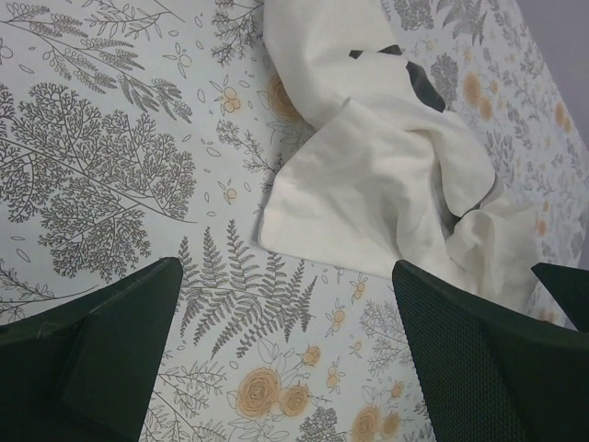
What is the depth gap between the gripper fingertips and the white cloth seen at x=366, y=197, along the approach direction only?
1. 5.7in 2. 8.4in
1

Which way, and how far, should the hand shift sideways to be centered on the white cloth?
1. 2.8in left 2. 2.8in right
2

